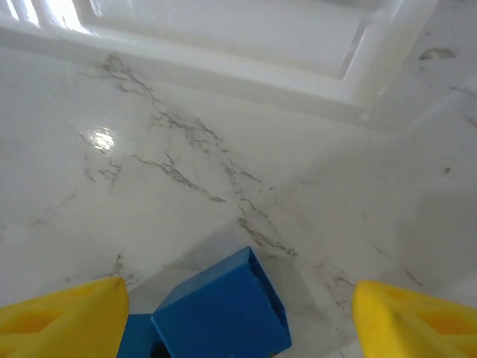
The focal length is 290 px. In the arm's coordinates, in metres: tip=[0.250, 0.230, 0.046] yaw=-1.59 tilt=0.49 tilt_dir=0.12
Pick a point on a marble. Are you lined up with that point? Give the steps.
Marble: pixel (139, 179)
Spot straight below the gripper: (241, 289)
Error right in the picture ~ -0.049 m
Error up in the picture ~ 0.039 m
Picture right, in the arm's axes = (cos(yaw), sin(yaw)) = (cos(-1.59), sin(-1.59)) = (-0.019, -1.000)
Picture up, in the arm's axes = (-sin(yaw), cos(yaw)) = (1.000, -0.019)
Move = error right * picture right + error up * picture up = -0.049 * (-0.019, -1.000) + 0.039 * (1.000, -0.019) = (0.040, 0.048) m
Goal = tip + move = (0.250, 0.230) + (0.040, 0.048) = (0.290, 0.278) m
Distance to move = sqrt(0.040**2 + 0.048**2) = 0.062 m
Lined up (within 0.02 m)? 0.062 >= 0.02, so no
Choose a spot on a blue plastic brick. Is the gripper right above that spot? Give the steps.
Blue plastic brick: pixel (224, 313)
Spot straight below the gripper: (241, 289)
Error right in the picture ~ -0.006 m
Error up in the picture ~ -0.008 m
Picture right, in the arm's axes = (cos(yaw), sin(yaw)) = (cos(-1.59), sin(-1.59)) = (-0.019, -1.000)
Picture up, in the arm's axes = (-sin(yaw), cos(yaw)) = (1.000, -0.019)
Move = error right * picture right + error up * picture up = -0.006 * (-0.019, -1.000) + (-0.008) * (1.000, -0.019) = (-0.008, 0.006) m
Goal = tip + move = (0.250, 0.230) + (-0.008, 0.006) = (0.242, 0.236) m
Distance to move = sqrt((-0.008)**2 + 0.006**2) = 0.010 m
Lined up (within 0.02 m)? 0.010 < 0.02, so yes
